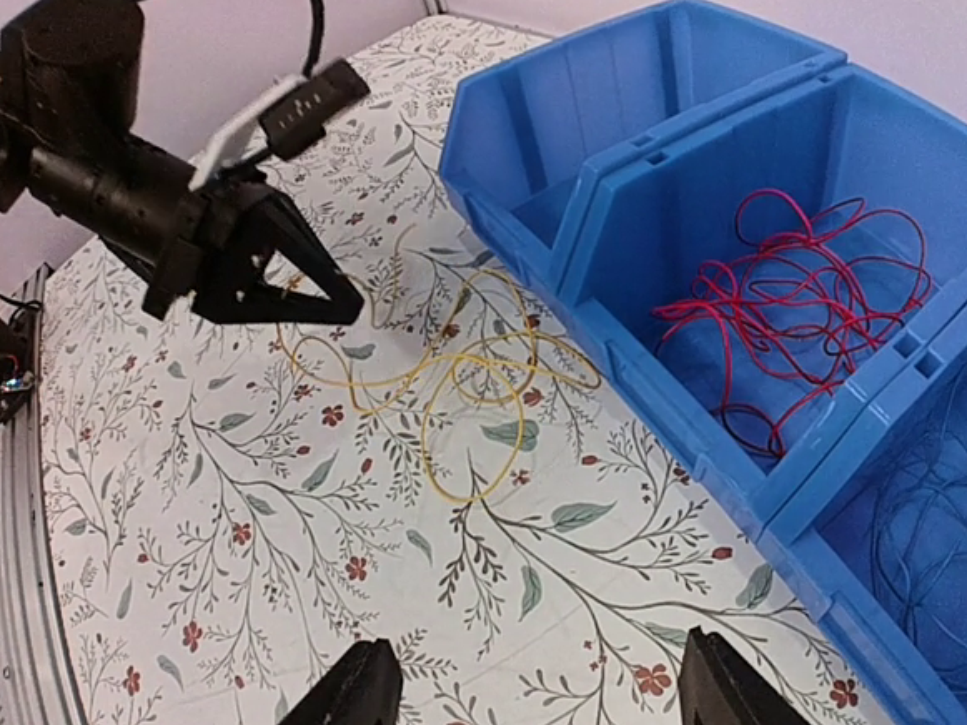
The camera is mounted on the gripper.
The approach-axis offset between the TCP and the blue bin @ (961, 413) is 16 cm.
Measured sideways from the fingers, the position of the blue bin @ (961, 413) is 24 cm right.
